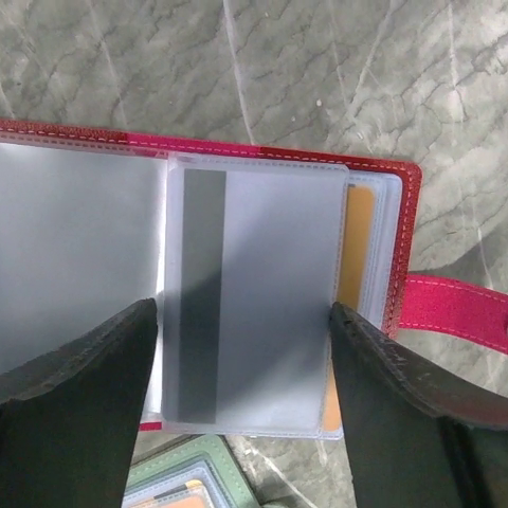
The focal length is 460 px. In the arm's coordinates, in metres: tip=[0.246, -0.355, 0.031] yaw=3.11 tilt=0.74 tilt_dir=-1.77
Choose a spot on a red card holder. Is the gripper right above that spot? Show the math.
Red card holder: pixel (445, 306)
Going straight down, the gripper lands at: (242, 310)
Offset right in the image ≈ 0.076 m
Offset up in the image ≈ -0.004 m
Image right, in the arm's axes = (cos(yaw), sin(yaw)) = (cos(3.11), sin(3.11)) = (-1.000, 0.032)
Image up, in the arm's axes = (-sin(yaw), cos(yaw)) = (-0.032, -1.000)
Move = offset right × image right + offset up × image up = 0.076 × (-1.000, 0.032) + (-0.004) × (-0.032, -1.000) = (-0.076, 0.006) m
Target = tip + move = (0.246, -0.355) + (-0.076, 0.006) = (0.170, -0.349) m
Distance to move = √((-0.076)² + 0.006²) = 0.076 m
Lined up (within 0.02 m)? 0.076 ≥ 0.02, so no
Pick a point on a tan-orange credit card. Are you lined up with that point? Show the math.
Tan-orange credit card: pixel (360, 196)
Going straight down, the gripper lands at: (242, 310)
Offset right in the image ≈ 0.037 m
Offset up in the image ≈ 0.037 m
Image right, in the arm's axes = (cos(yaw), sin(yaw)) = (cos(3.11), sin(3.11)) = (-1.000, 0.032)
Image up, in the arm's axes = (-sin(yaw), cos(yaw)) = (-0.032, -1.000)
Move = offset right × image right + offset up × image up = 0.037 × (-1.000, 0.032) + 0.037 × (-0.032, -1.000) = (-0.038, -0.036) m
Target = tip + move = (0.246, -0.355) + (-0.038, -0.036) = (0.208, -0.391) m
Distance to move = √((-0.038)² + (-0.036)²) = 0.052 m
Lined up (within 0.02 m)? 0.052 ≥ 0.02, so no
